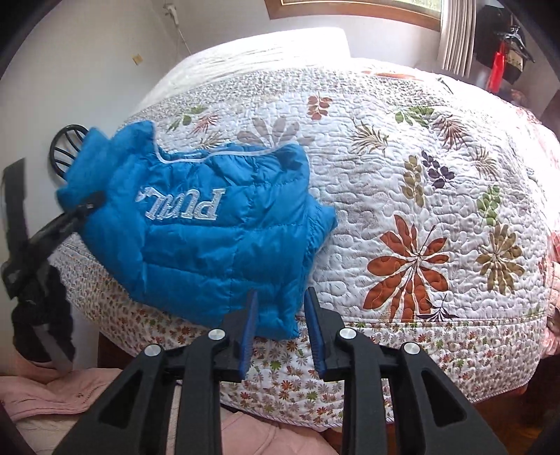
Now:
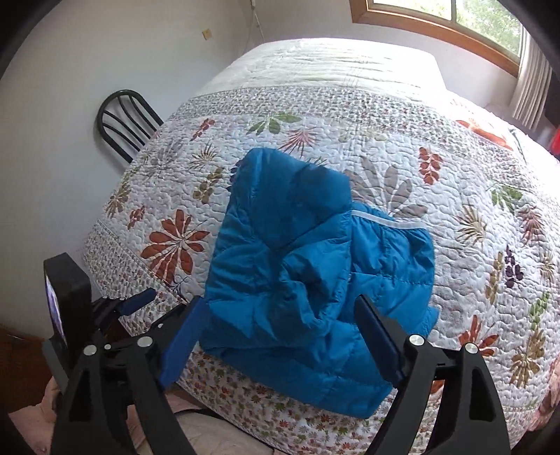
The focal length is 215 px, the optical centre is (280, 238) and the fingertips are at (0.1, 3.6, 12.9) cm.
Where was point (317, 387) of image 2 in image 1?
[217, 295]
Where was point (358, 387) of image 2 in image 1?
[255, 287]
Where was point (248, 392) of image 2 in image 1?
[174, 335]
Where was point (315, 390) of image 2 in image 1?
[216, 300]
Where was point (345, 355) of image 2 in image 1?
[230, 254]
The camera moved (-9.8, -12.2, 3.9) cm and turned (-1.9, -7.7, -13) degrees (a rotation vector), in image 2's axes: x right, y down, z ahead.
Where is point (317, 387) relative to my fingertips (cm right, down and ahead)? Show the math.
In image 1: (217, 295)
Lens distortion: too large to triangulate
Estimated depth ≈ 20.2 cm
Right of the camera ≈ 4.4 cm
Down from the camera ≈ 17.1 cm
From the fingertips = (right, down, depth) − fingertips = (4.4, 17.1, 20.2) − (0.1, 3.6, 12.9) = (4.3, 13.5, 7.3) cm
Between the fingers? no
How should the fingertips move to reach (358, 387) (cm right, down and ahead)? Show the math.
In image 1: (255, 287)
Lens distortion: too large to triangulate
Estimated depth ≈ 19.0 cm
Right of the camera ≈ 8.9 cm
Down from the camera ≈ 17.0 cm
From the fingertips = (right, down, depth) − fingertips = (8.9, 17.0, 19.0) − (0.1, 3.6, 12.9) = (8.8, 13.4, 6.1) cm
Between the fingers? no
